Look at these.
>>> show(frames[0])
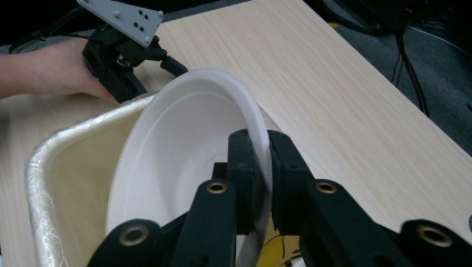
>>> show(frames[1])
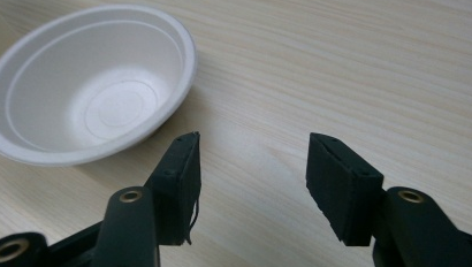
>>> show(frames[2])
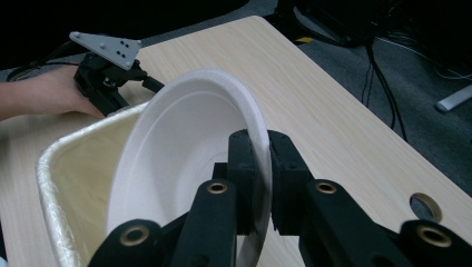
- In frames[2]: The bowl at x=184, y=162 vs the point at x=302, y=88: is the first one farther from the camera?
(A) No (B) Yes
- A
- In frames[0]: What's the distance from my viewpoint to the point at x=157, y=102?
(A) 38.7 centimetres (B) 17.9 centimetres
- B
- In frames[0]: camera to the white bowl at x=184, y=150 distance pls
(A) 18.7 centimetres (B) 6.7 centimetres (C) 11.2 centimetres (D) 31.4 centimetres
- A
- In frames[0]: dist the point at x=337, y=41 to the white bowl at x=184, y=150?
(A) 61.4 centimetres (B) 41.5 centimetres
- B
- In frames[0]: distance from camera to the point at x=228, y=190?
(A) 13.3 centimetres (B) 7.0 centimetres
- B
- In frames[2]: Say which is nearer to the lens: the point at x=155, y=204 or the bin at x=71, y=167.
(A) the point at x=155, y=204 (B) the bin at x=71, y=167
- A
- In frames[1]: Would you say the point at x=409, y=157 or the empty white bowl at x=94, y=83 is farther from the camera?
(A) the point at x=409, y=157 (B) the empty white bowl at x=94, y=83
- B
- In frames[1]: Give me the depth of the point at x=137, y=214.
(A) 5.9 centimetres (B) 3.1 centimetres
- A
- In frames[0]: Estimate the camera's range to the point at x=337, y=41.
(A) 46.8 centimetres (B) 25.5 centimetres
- A
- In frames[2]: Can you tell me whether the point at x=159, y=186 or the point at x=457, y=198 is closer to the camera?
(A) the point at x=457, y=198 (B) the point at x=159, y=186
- B
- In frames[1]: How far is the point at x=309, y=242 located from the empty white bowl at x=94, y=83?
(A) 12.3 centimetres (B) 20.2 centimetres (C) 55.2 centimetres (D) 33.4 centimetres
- B
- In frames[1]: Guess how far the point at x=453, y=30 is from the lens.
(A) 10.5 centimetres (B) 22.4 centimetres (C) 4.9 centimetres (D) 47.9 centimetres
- B
